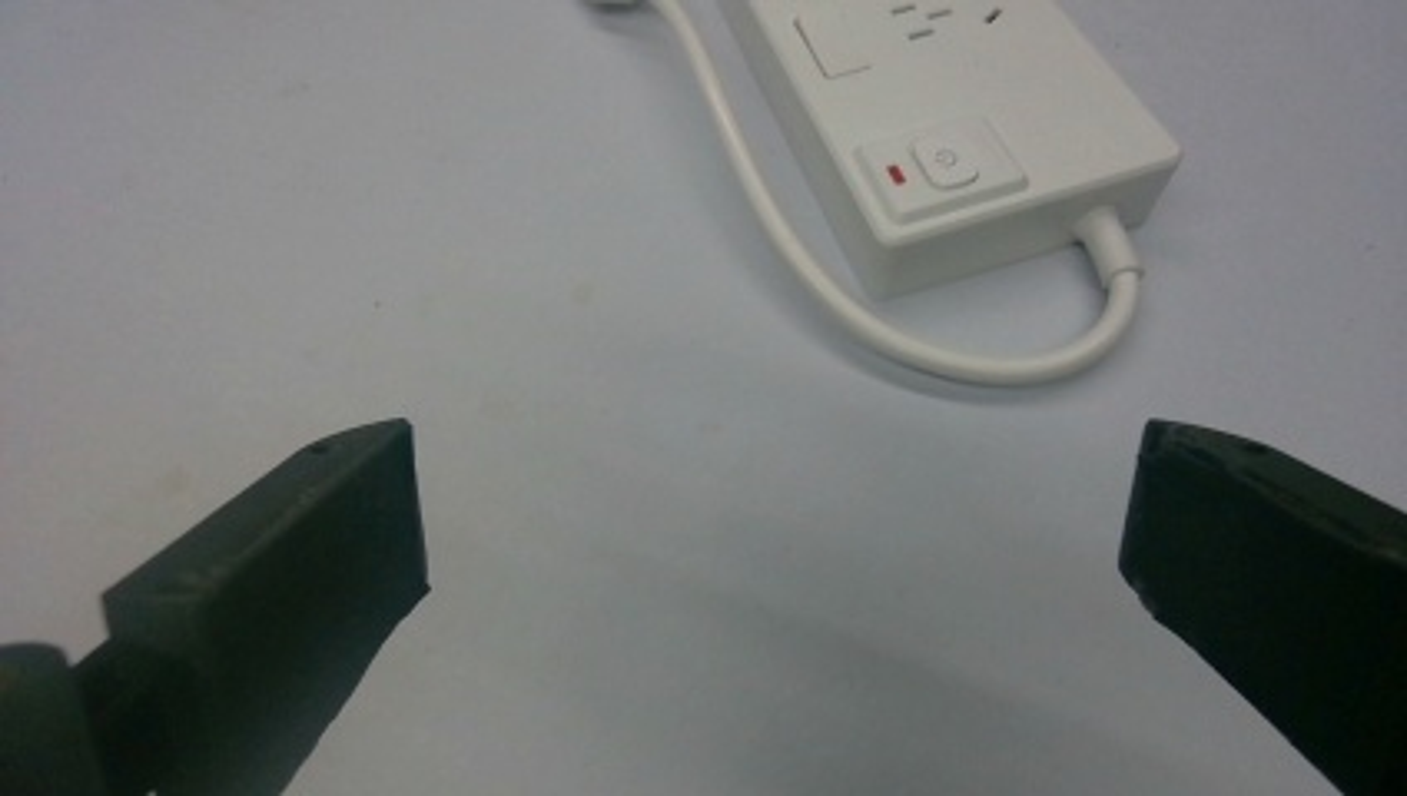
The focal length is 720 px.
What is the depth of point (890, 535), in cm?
16.9
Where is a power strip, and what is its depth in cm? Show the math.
Location: (970, 127)
Opposite edges: (798, 153), (1103, 60)
Span in pixels = √((1103 - 798)² + (153 - 60)²) = 319 px
Actual span ≈ 8.9 cm
Distance = focal length · actual span / span in pixels = 720 · 8.9 / 319 = 20.1 cm
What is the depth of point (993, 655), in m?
0.155
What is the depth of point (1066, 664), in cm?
15.3
